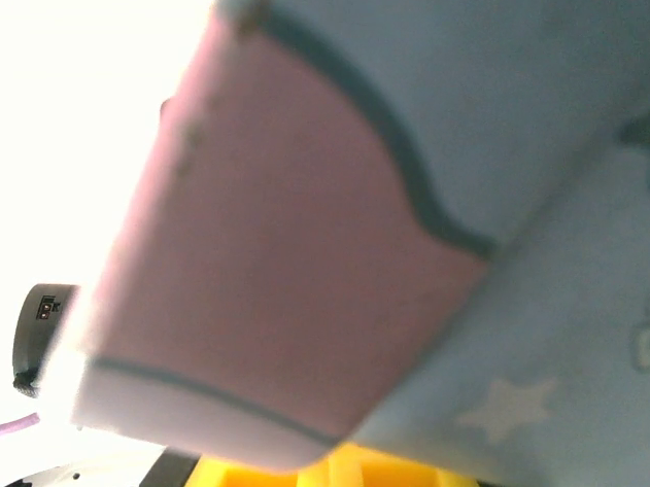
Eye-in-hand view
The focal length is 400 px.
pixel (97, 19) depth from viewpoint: 59.7 centimetres
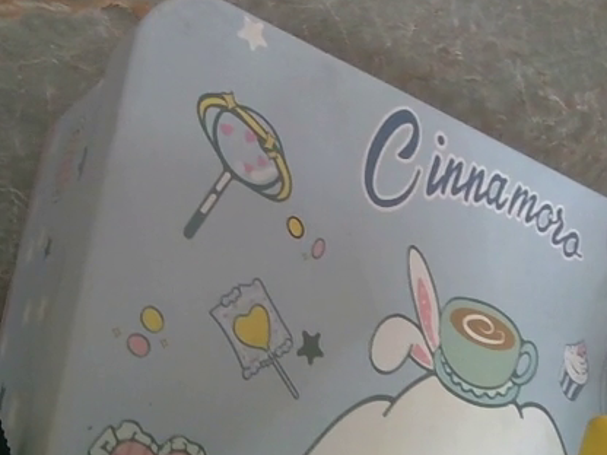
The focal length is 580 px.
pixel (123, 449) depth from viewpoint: 8.2 centimetres
